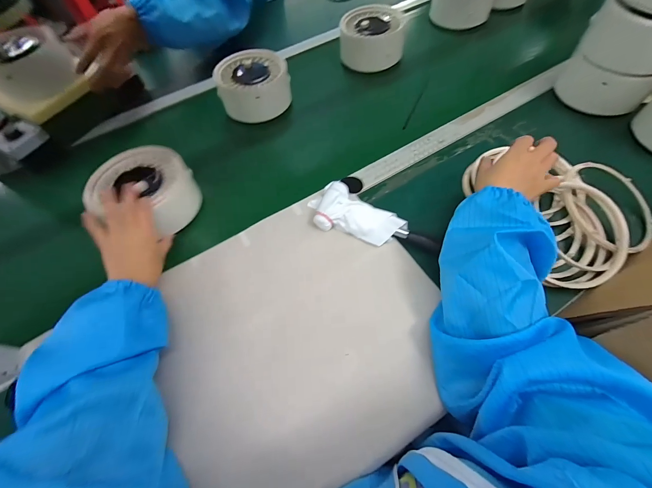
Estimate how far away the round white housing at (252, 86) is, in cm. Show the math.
Opposite edges: (212, 78), (290, 78)
True size ≈ 16.2 cm
Size in pixels = 290 - 212 = 78 px
Focal length ≈ 280 px
Depth = focal length × true size / size in pixels = 280 × 16.2 / 78 = 58.2 cm
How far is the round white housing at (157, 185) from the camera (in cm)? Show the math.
Opposite edges: (82, 195), (202, 195)
True size ≈ 19.3 cm
Size in pixels = 202 - 82 = 120 px
Depth = focal length × true size / size in pixels = 280 × 19.3 / 120 = 45.0 cm
